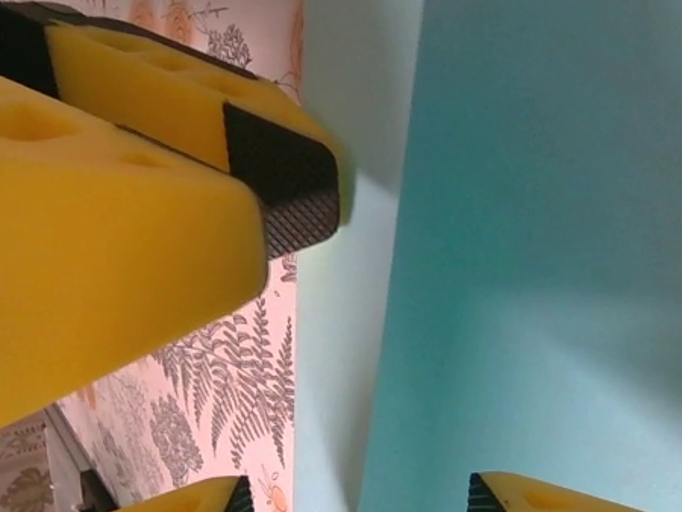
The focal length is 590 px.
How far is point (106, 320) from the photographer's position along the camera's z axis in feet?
0.22

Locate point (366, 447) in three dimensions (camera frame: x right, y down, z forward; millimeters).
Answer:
(8, 58, 176)

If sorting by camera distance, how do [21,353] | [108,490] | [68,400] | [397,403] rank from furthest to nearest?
[68,400] > [108,490] > [397,403] > [21,353]

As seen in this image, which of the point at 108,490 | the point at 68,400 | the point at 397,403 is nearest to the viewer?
the point at 397,403

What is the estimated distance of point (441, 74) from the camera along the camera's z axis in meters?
0.13

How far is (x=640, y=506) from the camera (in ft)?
0.35

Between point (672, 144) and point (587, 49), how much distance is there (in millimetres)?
23

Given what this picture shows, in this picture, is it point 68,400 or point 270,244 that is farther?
point 68,400

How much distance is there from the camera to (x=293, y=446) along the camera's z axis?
0.21 meters

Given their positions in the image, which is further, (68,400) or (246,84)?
(68,400)

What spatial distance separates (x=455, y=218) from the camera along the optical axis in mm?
136

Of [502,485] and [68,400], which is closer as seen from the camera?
[502,485]

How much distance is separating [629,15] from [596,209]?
3.3 centimetres

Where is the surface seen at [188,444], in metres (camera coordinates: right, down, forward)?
(-0.078, 0.097, 0.303)

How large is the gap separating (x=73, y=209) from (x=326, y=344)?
0.426 ft

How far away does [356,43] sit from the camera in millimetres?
155

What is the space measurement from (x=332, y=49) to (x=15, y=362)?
0.12 meters

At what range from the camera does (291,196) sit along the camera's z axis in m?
0.10

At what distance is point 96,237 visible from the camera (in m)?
0.06

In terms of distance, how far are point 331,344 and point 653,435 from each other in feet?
0.33

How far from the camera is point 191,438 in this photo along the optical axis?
0.30 meters

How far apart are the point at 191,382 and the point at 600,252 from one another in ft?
0.73

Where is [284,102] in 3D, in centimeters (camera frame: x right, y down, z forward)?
(-1.1, -2.9, 11.4)
